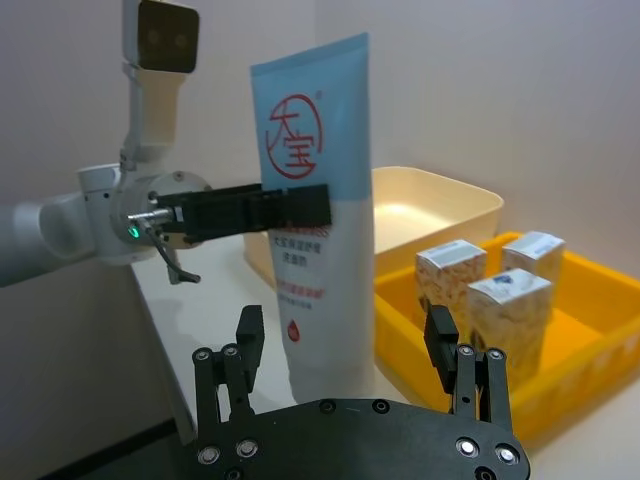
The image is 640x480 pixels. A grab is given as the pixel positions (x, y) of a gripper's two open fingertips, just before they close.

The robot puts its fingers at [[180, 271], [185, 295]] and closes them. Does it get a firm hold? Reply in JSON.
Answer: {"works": false, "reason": "finger_hits_object"}

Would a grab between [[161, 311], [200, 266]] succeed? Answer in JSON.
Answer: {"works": true}

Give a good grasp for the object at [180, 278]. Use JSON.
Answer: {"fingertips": [[160, 285], [202, 277]]}

